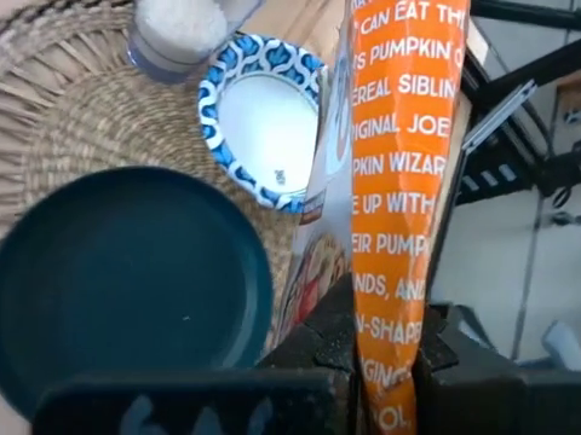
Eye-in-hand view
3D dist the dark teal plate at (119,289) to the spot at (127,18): 23.4 cm
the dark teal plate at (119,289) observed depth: 30.4 cm
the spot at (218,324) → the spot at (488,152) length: 65.9 cm
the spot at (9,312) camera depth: 26.0 cm
